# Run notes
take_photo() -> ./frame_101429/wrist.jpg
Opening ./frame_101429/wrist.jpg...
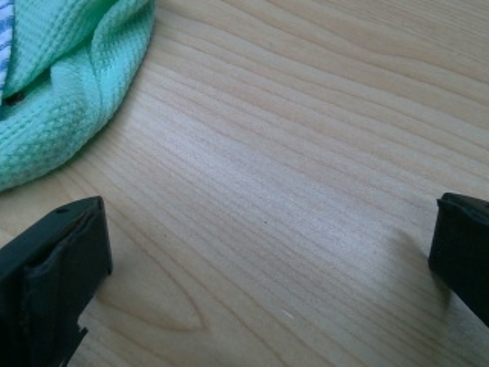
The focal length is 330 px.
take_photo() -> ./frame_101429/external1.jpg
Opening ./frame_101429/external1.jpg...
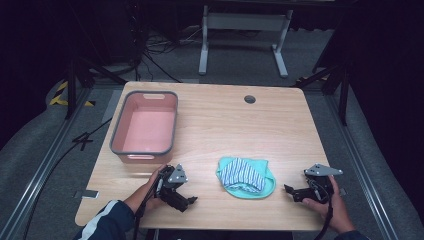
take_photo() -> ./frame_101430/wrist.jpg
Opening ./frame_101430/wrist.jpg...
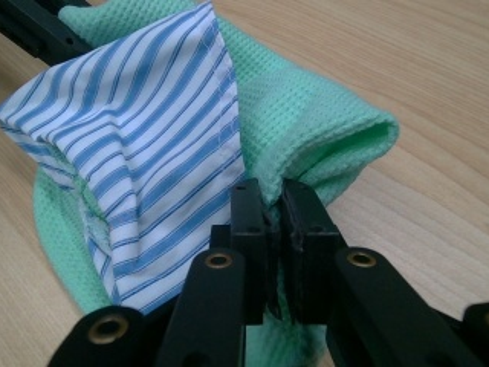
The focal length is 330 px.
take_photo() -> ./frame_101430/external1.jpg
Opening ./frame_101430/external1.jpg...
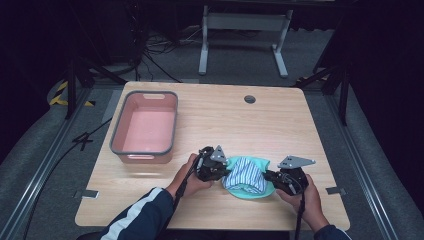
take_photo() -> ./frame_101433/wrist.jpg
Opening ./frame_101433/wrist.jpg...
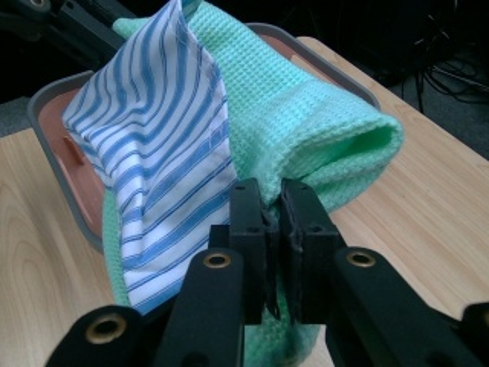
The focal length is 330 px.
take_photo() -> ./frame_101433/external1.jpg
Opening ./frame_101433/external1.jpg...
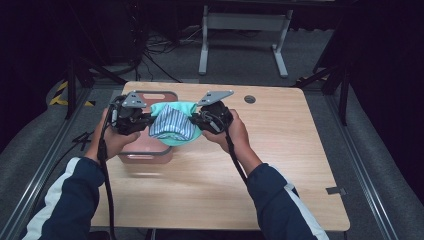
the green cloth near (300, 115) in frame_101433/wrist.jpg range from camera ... 11.5 centimetres.
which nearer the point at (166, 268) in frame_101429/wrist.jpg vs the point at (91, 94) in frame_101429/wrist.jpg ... The point at (166, 268) in frame_101429/wrist.jpg.
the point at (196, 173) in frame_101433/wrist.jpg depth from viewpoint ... 11.8 centimetres.
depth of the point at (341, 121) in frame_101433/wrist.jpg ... 10.0 centimetres.
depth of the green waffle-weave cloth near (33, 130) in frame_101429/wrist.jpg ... 10.2 centimetres.
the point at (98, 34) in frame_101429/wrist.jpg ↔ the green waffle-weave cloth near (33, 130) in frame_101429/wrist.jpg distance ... 4.8 centimetres.
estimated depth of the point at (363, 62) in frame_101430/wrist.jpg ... 19.6 centimetres.
